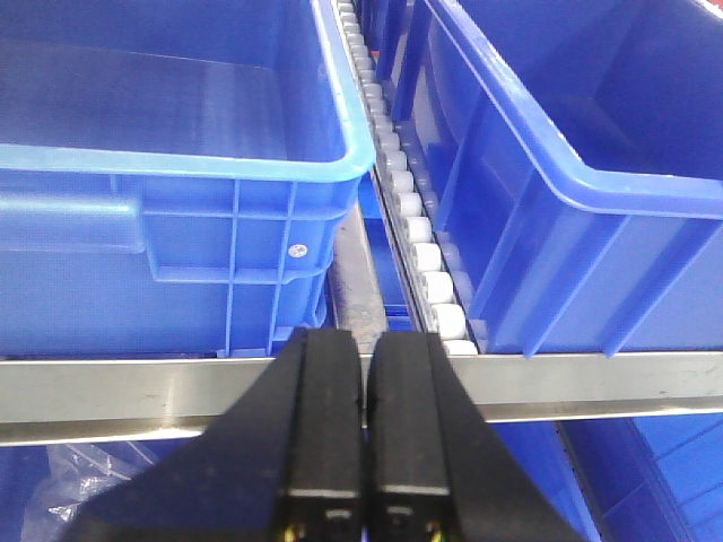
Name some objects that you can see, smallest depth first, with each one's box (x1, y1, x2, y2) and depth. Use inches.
1. blue plastic crate: [0, 0, 374, 356]; 9.6 in
2. blue plastic crate: [377, 0, 723, 355]; 12.0 in
3. metal roller rack: [0, 0, 723, 445]; 13.4 in
4. clear plastic bag: [21, 442, 157, 542]; 27.9 in
5. blue plastic crate: [563, 414, 723, 542]; 31.2 in

